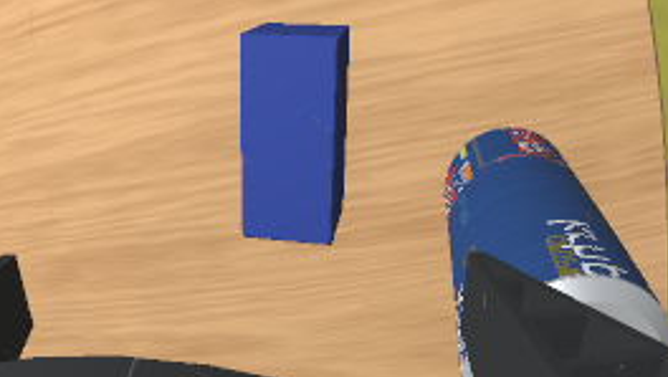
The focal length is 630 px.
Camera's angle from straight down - 22°
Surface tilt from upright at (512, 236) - 0°
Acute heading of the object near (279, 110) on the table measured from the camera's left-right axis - 88°
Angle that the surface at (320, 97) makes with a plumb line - 89°
